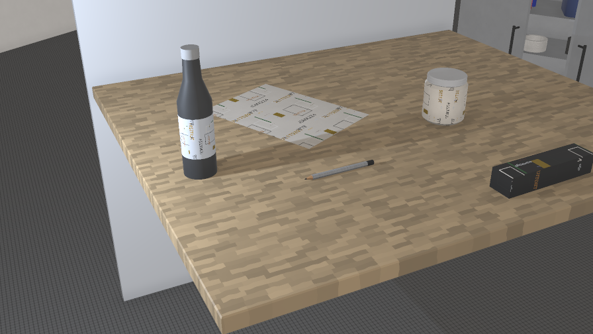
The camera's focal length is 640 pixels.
How far off is the pencil at pixel (340, 169) from whoever took this picture (meters)? Round it.
1.1 m
Between the bottle at pixel (196, 118) and the pencil at pixel (340, 169), what's the distance (meters)? Round it.
0.3 m
Compute the depth of the bottle at pixel (196, 118) in camera coordinates. Report lengths in meters. Round it.
1.1 m
How far from the jar at pixel (445, 96) is the spot at pixel (184, 118) (meters)? Round it.
0.5 m
Compute the depth of the jar at pixel (445, 96) in camera coordinates. Report lengths in meters. Round it.
1.3 m
Distance from camera: which is greater, the spot at pixel (475, 309) or the spot at pixel (413, 152)?
The spot at pixel (475, 309)
Please compute the straight-line distance between the spot at pixel (272, 124) and the spot at pixel (413, 152). Report lengths in meters. Round it.
0.3 m
